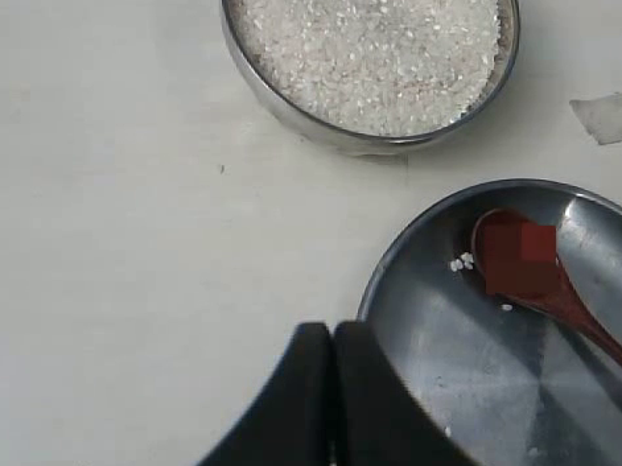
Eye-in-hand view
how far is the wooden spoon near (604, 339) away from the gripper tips 24.4 cm away.
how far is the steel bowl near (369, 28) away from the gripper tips 20.5 cm away.
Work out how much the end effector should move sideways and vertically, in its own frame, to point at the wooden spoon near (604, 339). In gripper coordinates, pointing the fingers straight at the wooden spoon near (604, 339) calls for a shift of 13.5 cm to the right and 10.4 cm down.
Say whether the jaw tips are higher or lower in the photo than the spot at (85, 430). In the photo, the jaw tips appear higher than the spot at (85, 430).
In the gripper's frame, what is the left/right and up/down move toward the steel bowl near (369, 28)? To line the gripper up with the steel bowl near (369, 28) in its own frame, it should move 1.9 cm to the right and 4.1 cm up.
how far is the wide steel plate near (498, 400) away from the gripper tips 22.4 cm away.
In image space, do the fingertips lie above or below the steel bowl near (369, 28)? In the picture, the fingertips are below the steel bowl near (369, 28).
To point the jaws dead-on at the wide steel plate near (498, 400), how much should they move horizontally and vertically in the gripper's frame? Move 8.3 cm to the right and 13.1 cm down.
